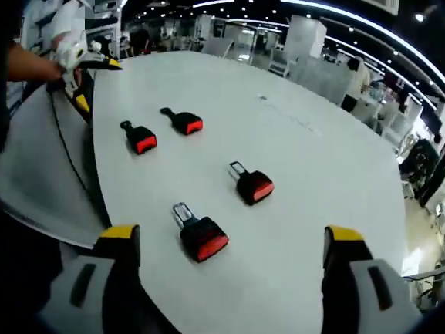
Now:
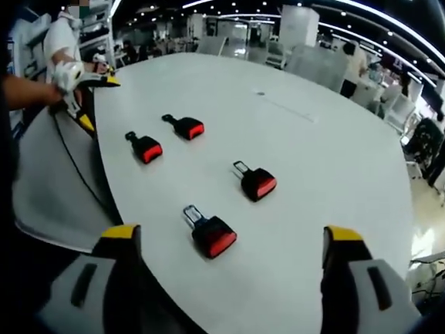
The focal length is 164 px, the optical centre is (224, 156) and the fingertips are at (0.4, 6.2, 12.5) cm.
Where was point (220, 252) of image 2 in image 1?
[209, 256]
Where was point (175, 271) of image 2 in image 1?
[159, 272]
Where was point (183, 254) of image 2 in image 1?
[169, 255]
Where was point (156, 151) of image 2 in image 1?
[151, 143]
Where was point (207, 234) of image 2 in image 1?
[196, 235]
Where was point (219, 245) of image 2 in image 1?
[209, 248]
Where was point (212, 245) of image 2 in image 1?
[201, 248]
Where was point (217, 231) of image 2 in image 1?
[207, 232]
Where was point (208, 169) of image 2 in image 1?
[203, 167]
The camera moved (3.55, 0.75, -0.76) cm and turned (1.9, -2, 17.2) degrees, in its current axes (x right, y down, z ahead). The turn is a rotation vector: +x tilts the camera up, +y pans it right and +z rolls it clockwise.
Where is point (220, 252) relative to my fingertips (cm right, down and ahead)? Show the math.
In image 1: (209, 256)
Lens distortion: too large to triangulate
Depth by eye ≈ 19.8 cm
Right of the camera ≈ -0.6 cm
Down from the camera ≈ 13.2 cm
From the fingertips = (right, down, depth) − fingertips = (-0.6, 13.2, 19.8) − (0.4, 6.2, 12.5) = (-1.0, 7.0, 7.3) cm
If I closed now, would that point be between the fingertips? no
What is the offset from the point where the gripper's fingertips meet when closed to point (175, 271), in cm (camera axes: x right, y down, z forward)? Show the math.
In image 1: (159, 272)
Lens distortion: too large to triangulate
Depth by eye ≈ 17.8 cm
Right of the camera ≈ -6.7 cm
Down from the camera ≈ 15.8 cm
From the fingertips = (right, down, depth) − fingertips = (-6.7, 15.8, 17.8) − (0.4, 6.2, 12.5) = (-7.1, 9.6, 5.3) cm
If I closed now, would that point be between the fingertips? no
